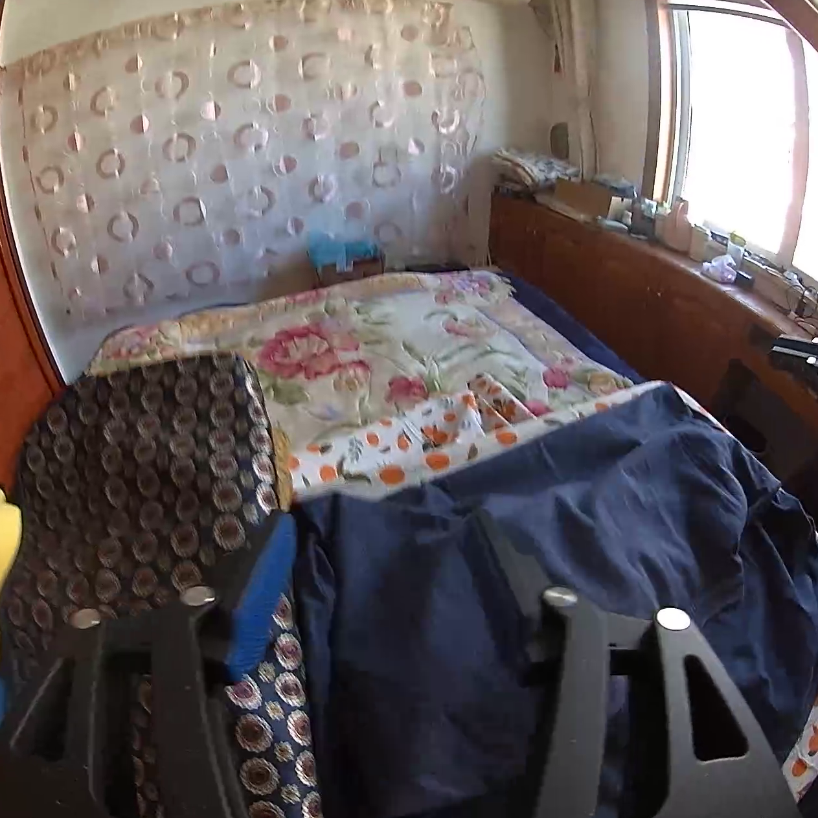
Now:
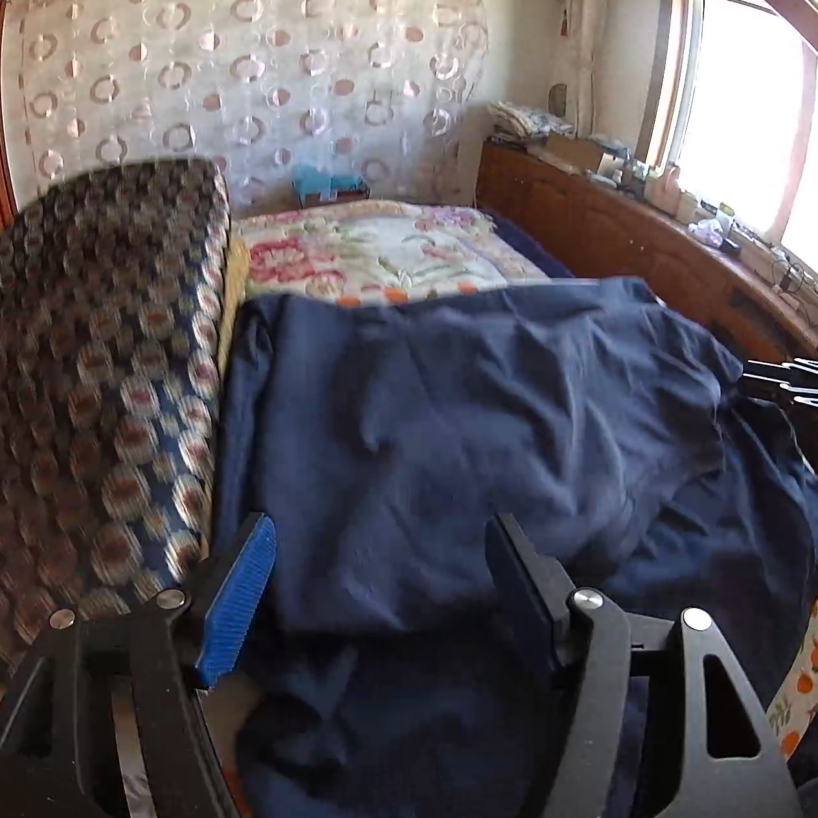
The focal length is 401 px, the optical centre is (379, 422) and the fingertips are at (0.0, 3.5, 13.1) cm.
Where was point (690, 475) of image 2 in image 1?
[710, 615]
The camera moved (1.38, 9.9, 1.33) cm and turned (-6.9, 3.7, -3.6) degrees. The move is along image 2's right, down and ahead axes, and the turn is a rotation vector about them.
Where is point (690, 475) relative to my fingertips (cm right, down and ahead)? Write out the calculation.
Match in image 1: (710, 615)
Lens distortion: too large to triangulate
Depth by eye ≈ 20.9 cm
Right of the camera ≈ 21.0 cm
Down from the camera ≈ 3.6 cm
Offset = (right, down, depth) - fingertips = (21.0, 3.6, 20.9) - (0.0, 3.5, 13.1) = (21.0, 0.1, 7.8) cm
Between the fingers? no
